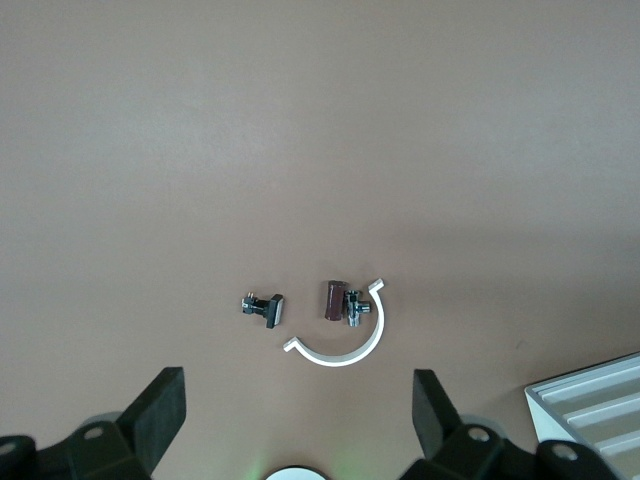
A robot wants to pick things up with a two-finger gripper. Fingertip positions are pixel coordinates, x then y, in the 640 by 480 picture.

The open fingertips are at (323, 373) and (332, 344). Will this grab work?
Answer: Yes

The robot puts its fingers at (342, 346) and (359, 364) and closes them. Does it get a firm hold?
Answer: Yes

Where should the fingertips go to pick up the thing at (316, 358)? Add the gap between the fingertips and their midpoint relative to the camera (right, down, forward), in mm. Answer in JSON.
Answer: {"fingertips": [[347, 342], [363, 365]], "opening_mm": 50, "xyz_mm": [56, 188, 665]}

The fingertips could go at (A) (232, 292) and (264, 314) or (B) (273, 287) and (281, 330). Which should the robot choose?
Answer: B

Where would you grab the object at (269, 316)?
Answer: [[258, 322], [262, 289]]

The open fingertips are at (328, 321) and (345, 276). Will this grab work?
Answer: Yes

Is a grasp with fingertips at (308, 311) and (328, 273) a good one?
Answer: No

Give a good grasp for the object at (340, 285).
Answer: [[338, 323], [354, 283]]

